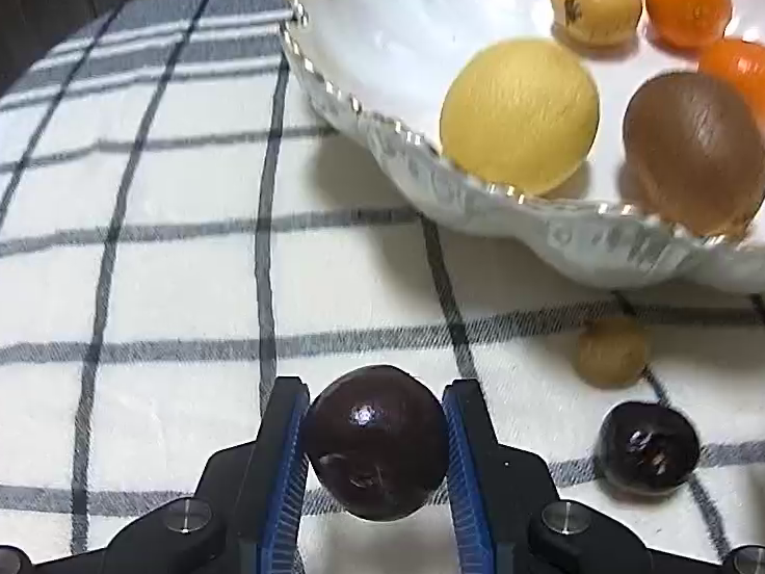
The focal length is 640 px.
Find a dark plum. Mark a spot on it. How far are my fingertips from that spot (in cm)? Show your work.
Where the fingertips would meet: at (374, 402), depth ≈ 13.1 cm
Dark plum: at (375, 442), depth ≈ 10.3 cm
Ahead = object depth − fingertip depth = 10.3 − 13.1 = -2.8 cm
Right of the fingertips ≈ 0.0 cm
Down from the fingertips ≈ 0.0 cm
Distance = √(ahead² + right² + down²) = √((-2.8)² + 0.0² + 0.0²) = 2.8 cm
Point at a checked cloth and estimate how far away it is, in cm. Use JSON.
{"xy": [134, 299], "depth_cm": 21.7}
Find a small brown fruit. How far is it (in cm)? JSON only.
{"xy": [609, 351], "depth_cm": 18.1}
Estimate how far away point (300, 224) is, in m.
0.240
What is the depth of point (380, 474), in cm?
10.3
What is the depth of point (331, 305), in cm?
21.5
